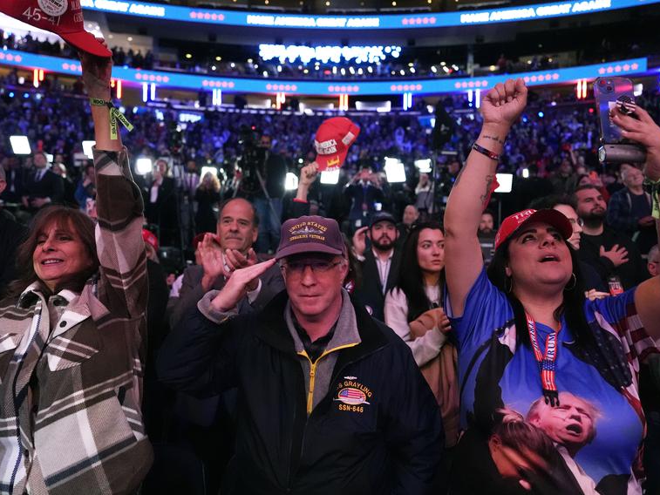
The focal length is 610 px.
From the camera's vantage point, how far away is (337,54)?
35.8 metres

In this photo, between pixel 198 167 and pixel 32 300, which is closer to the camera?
pixel 32 300

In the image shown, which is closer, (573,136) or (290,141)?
(573,136)

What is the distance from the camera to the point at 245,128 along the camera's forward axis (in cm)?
786

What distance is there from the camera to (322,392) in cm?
210

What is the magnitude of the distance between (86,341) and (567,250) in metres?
1.66

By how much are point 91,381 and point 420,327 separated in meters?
1.54

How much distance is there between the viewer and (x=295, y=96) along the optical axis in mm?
35959

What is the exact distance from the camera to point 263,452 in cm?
209

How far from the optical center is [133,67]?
3210 centimetres

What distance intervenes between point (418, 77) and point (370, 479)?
33234 millimetres

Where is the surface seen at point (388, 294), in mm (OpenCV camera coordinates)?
(329, 268, 3449)

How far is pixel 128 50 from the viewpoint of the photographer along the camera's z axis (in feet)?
109

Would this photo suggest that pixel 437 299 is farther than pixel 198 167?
No

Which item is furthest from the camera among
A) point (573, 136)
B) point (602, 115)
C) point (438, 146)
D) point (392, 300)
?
point (573, 136)

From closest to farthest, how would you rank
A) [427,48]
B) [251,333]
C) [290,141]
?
[251,333], [290,141], [427,48]

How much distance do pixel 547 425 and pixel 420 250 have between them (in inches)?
66.4

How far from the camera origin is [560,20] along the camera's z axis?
3272cm

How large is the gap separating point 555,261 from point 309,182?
9.98 feet

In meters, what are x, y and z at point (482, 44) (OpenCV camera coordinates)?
(8.68, -11.53, 34.79)

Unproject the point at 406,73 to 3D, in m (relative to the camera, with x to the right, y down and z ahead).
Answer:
(4.30, -9.76, 34.30)

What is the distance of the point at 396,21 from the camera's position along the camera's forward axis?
3408 cm

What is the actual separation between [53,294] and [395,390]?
1.26 m
